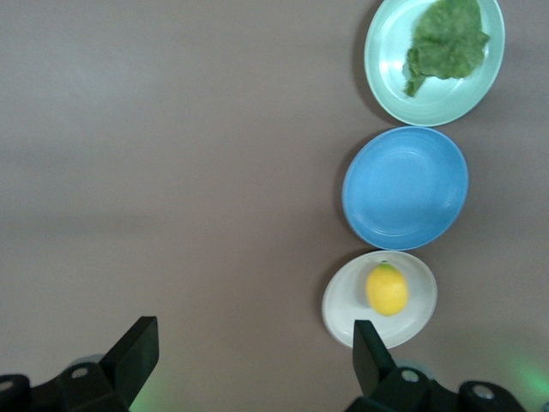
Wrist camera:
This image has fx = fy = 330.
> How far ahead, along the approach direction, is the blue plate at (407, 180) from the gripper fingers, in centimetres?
37.3 cm.
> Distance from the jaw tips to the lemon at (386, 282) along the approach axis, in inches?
14.0 in.
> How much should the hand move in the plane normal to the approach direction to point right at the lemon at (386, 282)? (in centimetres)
Right: 18.3 cm; down: 8.5 cm.
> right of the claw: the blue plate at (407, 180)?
Yes.
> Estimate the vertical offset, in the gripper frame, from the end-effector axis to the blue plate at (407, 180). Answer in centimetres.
Up: 7.6 cm.
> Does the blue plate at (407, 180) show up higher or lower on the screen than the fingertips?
Higher.
